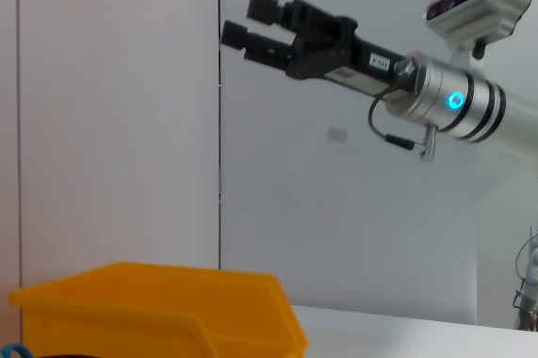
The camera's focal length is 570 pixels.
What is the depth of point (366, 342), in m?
0.714
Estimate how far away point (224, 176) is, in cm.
93.5
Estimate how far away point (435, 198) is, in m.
0.832
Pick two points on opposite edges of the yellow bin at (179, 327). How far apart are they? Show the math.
True size ≈ 23.2 cm
Edge pixels: (24, 325), (299, 325)
Size in the image = 299 − 24 = 275 px
